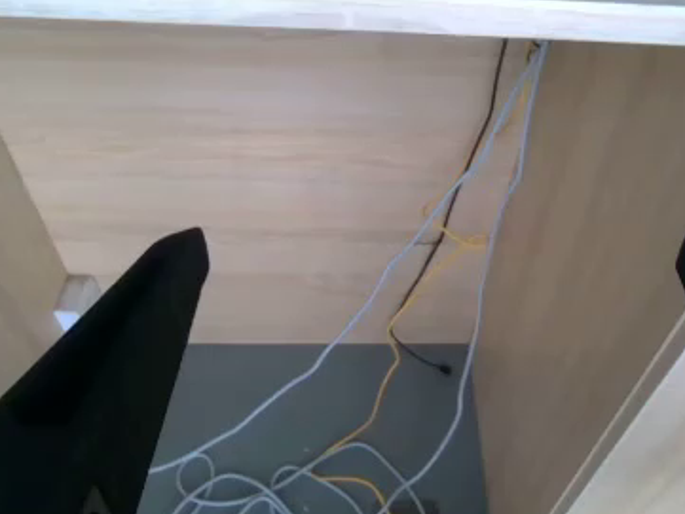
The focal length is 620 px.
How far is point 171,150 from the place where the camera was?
0.958 meters

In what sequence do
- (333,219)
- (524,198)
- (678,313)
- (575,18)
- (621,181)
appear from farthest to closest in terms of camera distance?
(333,219) > (524,198) > (621,181) > (678,313) > (575,18)

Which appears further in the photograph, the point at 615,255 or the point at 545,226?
the point at 545,226

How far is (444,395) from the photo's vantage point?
119.8 centimetres

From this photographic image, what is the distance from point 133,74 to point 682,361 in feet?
2.445

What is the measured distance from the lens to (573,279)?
2.255ft

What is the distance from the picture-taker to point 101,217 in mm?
1061

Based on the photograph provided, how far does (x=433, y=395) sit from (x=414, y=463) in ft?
0.457

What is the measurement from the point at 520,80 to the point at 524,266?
0.255m

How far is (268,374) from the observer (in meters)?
1.248

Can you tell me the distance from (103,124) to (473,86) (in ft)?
1.701

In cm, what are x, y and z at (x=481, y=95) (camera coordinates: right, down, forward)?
(19.2, -22.0, 85.9)

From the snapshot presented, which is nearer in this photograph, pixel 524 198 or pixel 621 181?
pixel 621 181

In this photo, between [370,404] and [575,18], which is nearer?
[575,18]

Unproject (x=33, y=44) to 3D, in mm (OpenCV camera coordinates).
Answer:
(-387, -268, 852)

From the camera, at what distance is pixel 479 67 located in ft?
2.719

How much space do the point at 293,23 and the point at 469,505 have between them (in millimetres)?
1001

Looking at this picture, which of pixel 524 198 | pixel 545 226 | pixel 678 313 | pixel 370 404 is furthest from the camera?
pixel 370 404

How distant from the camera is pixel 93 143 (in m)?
0.958

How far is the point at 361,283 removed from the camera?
3.770 ft

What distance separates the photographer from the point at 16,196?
99.0 centimetres

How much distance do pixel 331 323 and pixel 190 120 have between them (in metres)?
0.486

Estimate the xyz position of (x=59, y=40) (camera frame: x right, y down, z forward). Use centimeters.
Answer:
(-35.3, -27.3, 84.7)
